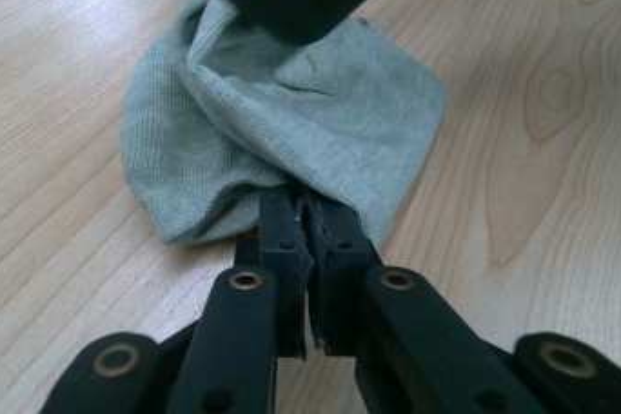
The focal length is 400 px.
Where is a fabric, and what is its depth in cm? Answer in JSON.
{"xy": [256, 111], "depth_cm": 8.4}
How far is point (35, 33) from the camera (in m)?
0.157
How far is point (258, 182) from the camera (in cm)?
9.9
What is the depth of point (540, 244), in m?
0.124
